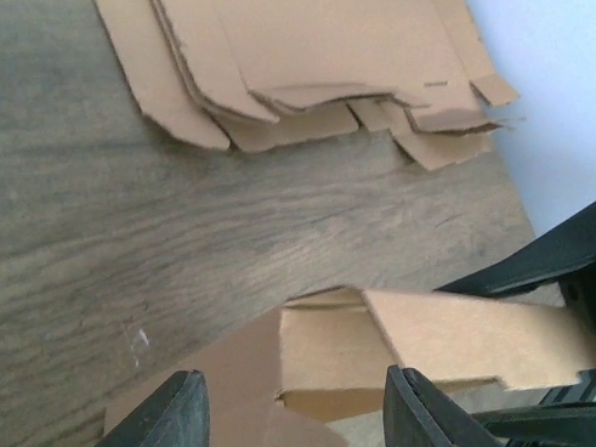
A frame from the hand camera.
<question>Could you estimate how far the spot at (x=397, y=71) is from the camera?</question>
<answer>61.6cm</answer>
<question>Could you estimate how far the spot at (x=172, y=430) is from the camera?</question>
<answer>7.1cm</answer>
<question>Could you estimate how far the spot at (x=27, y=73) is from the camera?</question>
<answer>33.1cm</answer>
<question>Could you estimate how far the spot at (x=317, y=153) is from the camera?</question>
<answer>48.5cm</answer>
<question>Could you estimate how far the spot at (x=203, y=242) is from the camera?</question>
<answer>37.4cm</answer>
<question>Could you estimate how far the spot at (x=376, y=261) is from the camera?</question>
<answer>48.8cm</answer>
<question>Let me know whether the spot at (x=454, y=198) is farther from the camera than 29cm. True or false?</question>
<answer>True</answer>
